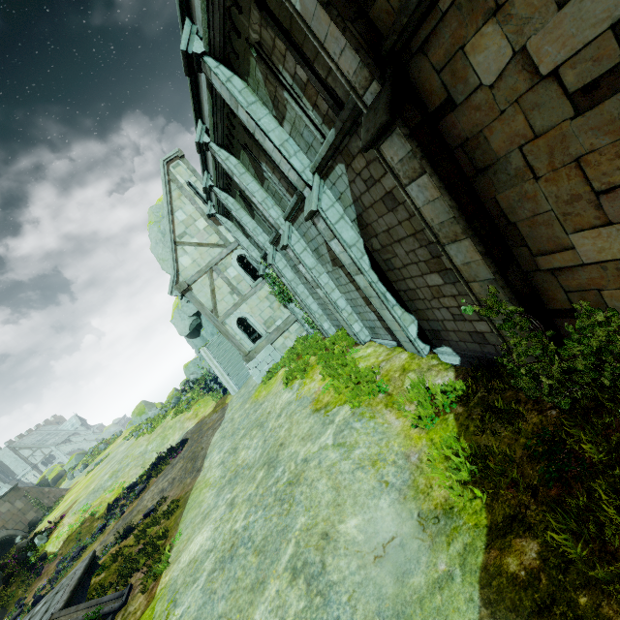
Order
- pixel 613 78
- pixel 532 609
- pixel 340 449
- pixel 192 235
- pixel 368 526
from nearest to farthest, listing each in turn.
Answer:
1. pixel 613 78
2. pixel 532 609
3. pixel 368 526
4. pixel 340 449
5. pixel 192 235

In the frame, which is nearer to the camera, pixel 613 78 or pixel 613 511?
pixel 613 78

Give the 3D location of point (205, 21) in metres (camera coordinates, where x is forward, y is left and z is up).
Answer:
(6.38, 2.14, 5.93)

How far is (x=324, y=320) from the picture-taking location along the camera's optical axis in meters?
15.4

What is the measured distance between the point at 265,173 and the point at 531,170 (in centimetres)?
806

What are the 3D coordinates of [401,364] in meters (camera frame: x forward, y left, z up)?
(8.62, -2.55, -1.52)

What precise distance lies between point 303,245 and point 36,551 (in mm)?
27175

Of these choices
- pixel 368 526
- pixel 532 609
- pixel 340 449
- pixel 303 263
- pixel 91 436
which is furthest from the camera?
pixel 91 436

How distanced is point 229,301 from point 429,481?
1530 cm

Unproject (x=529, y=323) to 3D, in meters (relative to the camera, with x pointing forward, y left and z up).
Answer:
(4.51, -3.19, -0.19)

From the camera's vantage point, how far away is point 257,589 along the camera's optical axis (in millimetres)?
5715

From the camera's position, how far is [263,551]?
639cm

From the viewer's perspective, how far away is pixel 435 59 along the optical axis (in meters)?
3.92

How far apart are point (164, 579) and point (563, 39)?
13491 mm

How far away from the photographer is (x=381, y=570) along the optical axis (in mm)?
4785

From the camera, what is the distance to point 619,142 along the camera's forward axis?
3.05 m

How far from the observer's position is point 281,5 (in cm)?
509

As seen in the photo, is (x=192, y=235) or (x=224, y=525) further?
(x=192, y=235)

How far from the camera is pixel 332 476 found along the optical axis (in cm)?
685

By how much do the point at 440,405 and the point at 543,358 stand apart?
2449 mm

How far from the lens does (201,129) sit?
34.7 feet

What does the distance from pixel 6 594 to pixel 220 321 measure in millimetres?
21744

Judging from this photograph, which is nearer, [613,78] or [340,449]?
[613,78]
